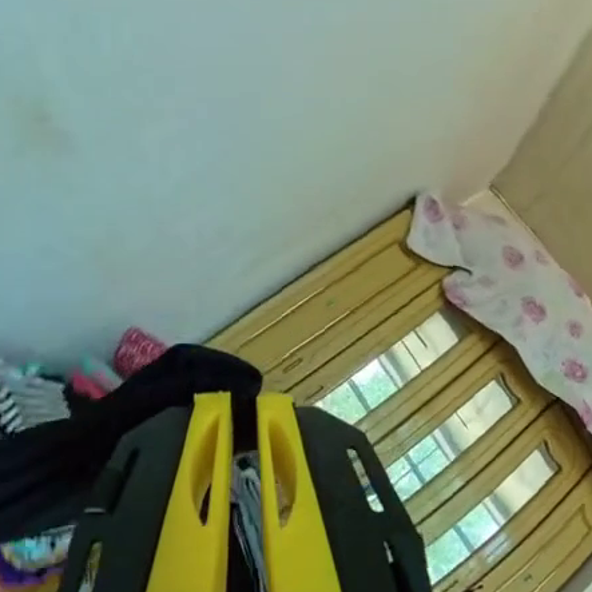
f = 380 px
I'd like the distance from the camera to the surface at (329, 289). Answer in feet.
7.5
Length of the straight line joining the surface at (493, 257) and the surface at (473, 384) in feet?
2.8
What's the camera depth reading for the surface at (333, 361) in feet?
7.1
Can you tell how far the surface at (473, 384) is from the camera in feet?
7.0
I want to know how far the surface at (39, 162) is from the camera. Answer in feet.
2.2
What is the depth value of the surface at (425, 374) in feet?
7.1
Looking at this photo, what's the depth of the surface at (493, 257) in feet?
7.8
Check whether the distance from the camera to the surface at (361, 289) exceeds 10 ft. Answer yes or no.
no
